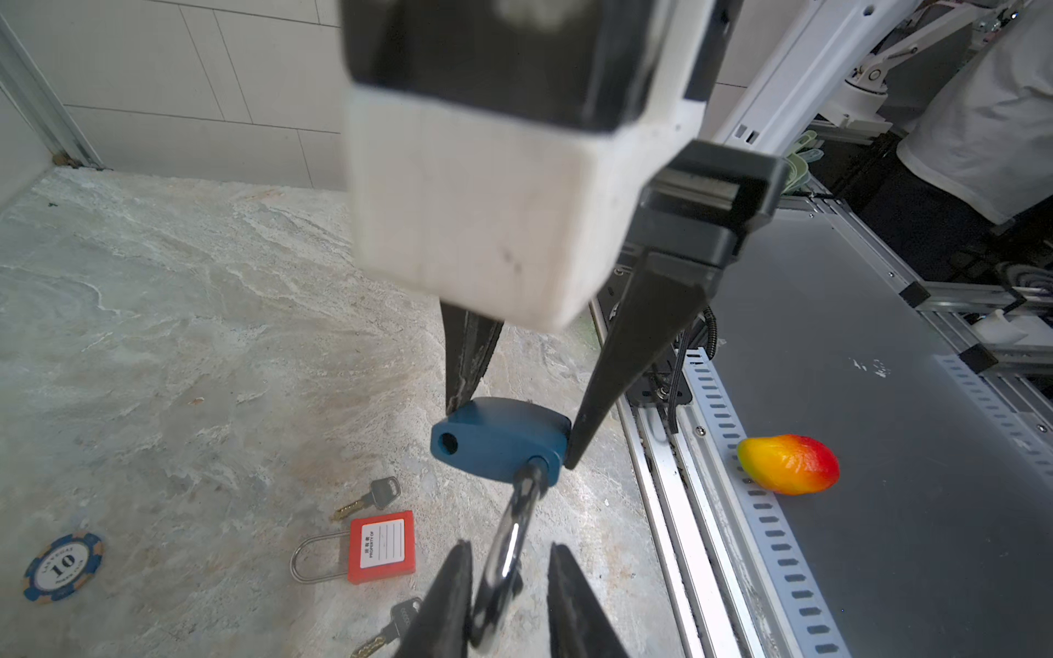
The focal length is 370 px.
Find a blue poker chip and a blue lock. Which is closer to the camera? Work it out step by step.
Blue poker chip: at (78, 551), depth ≈ 25.7 cm
Blue lock: at (495, 432), depth ≈ 11.8 cm
Depths: 11.8 < 25.7
Answer: blue lock
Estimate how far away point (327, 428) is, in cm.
33.6
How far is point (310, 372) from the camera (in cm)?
36.7
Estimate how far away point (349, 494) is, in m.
0.306
